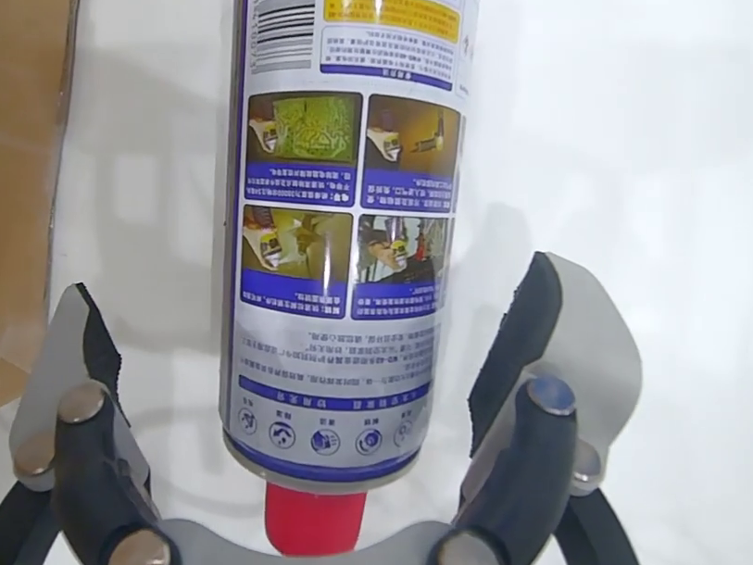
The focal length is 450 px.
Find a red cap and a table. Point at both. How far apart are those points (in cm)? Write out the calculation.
Red cap: at (312, 515), depth ≈ 13.6 cm
Table: at (716, 125), depth ≈ 13.8 cm
Difference in the image plane ≈ 17.7 cm
Depth difference = 13.8 - 13.6 = 0.2 cm
Total distance = √(difference in the image plane² + depth difference²) = √(17.7² + 0.2²) = 17.7 cm
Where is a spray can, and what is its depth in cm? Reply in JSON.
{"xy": [351, 125], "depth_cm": 9.9}
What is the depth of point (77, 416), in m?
0.078
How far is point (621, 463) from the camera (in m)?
0.158
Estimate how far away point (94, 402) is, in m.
0.081
